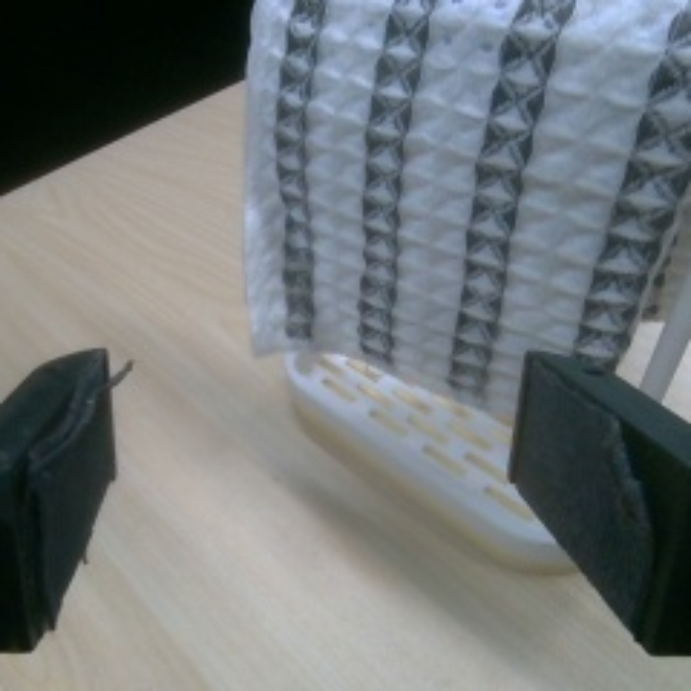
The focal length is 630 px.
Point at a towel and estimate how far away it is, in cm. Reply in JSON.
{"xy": [488, 136], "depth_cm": 16.3}
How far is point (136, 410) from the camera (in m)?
0.339
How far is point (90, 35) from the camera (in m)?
1.166
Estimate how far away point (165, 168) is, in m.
0.534
